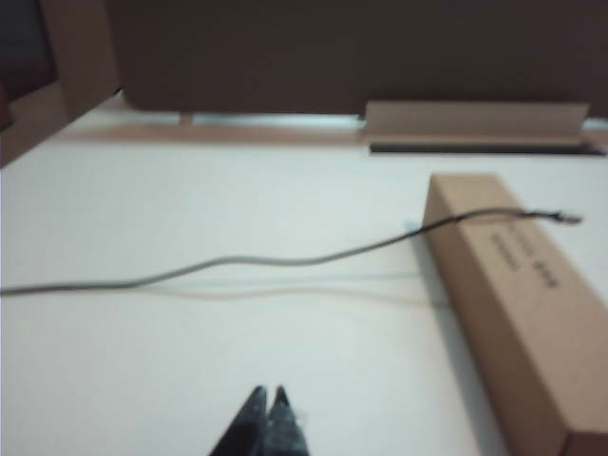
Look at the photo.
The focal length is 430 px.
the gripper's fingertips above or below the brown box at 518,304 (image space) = below
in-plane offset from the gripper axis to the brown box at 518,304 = 13 centimeters to the right, 9 centimeters down
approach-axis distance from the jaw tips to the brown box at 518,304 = 15 centimeters
